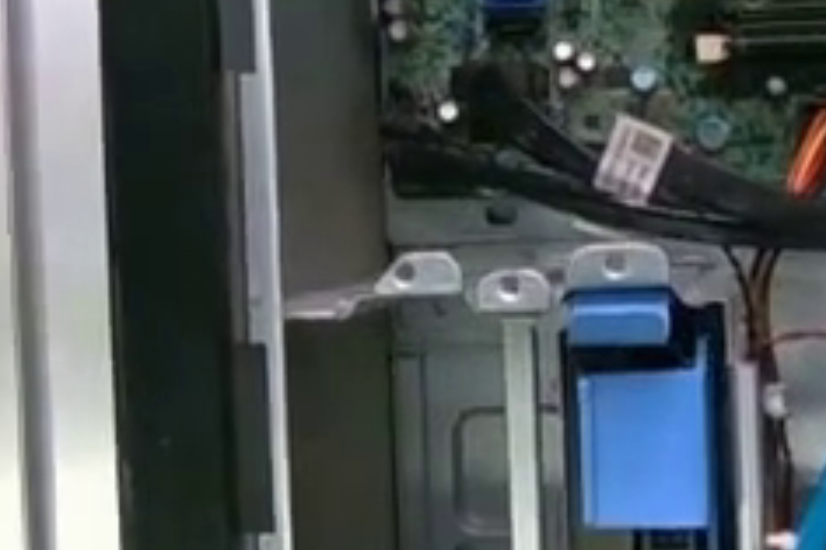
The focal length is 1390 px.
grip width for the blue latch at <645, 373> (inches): 0.9
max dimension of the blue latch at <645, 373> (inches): 1.6
